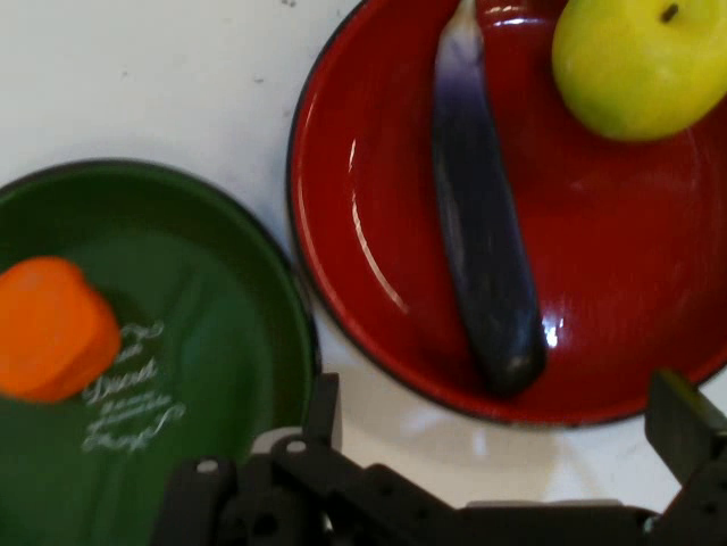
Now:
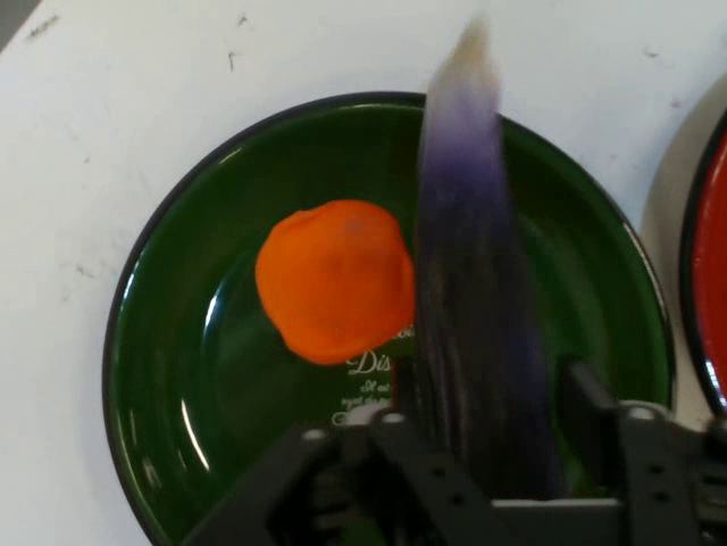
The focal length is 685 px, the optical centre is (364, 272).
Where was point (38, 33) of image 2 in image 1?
out of view
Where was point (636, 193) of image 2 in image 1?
[276, 190]
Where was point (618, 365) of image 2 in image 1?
[281, 324]
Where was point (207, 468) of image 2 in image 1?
out of view
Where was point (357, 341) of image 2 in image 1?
[51, 370]
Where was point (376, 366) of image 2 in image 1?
[110, 388]
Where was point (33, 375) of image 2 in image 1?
out of view
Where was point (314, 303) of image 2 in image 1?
[9, 350]
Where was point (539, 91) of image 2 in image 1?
[182, 133]
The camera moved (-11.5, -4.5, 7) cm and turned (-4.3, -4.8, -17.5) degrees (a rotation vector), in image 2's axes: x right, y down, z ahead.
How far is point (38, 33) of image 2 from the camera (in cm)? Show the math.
Same point in image 1: out of view, so can't triangulate
Depth ≈ 34.1 cm
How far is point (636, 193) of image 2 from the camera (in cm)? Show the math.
Same point in image 1: (276, 190)
Lens distortion: small
With the camera's turn undone = (276, 190) rotated by (4.3, 4.8, 17.5) degrees = (369, 124)
Disparity in x = 369 - 636 = -267 px
Pixels from centre = 369 - 364 = 5 px
Depth = (focal length × move right - pixels from centre × move ahead) / disparity = (685 × (-11.5) - 5 × 7) / (-267) = (-7877.5 - 35) / (-267) = -7912.5 / (-267) = 29.6 cm
